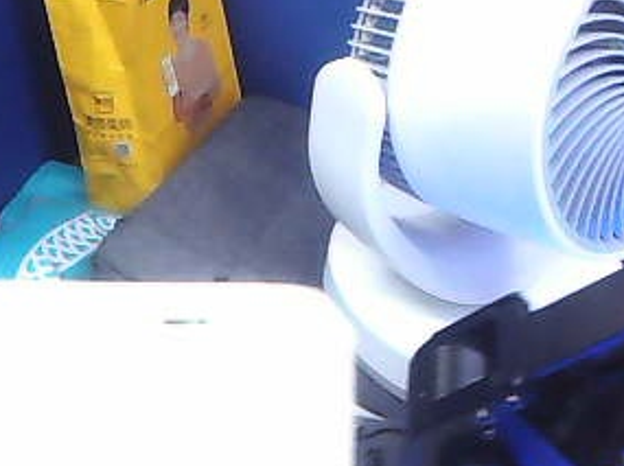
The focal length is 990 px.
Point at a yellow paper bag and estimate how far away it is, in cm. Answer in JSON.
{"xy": [136, 31], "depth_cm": 80.1}
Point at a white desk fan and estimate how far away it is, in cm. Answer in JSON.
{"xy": [550, 101], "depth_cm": 48.3}
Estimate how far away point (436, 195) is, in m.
0.567
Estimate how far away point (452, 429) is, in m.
0.356
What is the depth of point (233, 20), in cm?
92.8
